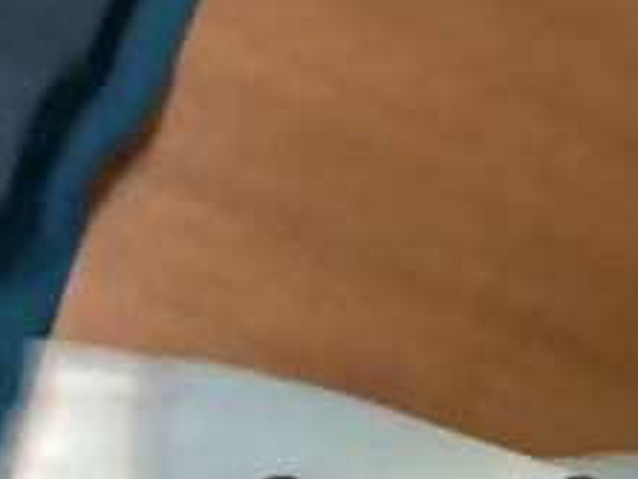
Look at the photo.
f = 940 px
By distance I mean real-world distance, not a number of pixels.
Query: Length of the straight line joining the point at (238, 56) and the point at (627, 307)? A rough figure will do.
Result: roughly 19 cm
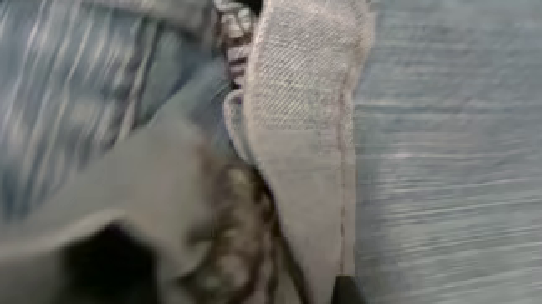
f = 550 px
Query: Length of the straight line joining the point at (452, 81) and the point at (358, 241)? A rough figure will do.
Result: roughly 4 cm
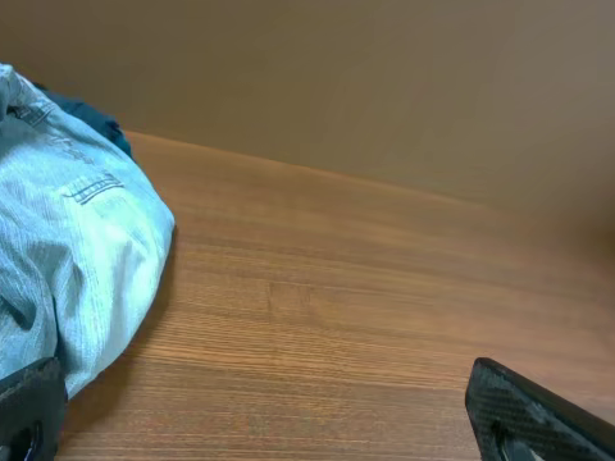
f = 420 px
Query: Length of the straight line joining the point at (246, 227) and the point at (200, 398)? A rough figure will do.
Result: roughly 22 cm
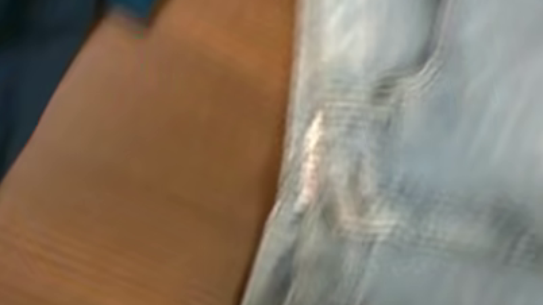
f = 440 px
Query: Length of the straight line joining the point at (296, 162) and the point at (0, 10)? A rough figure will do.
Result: roughly 16 cm
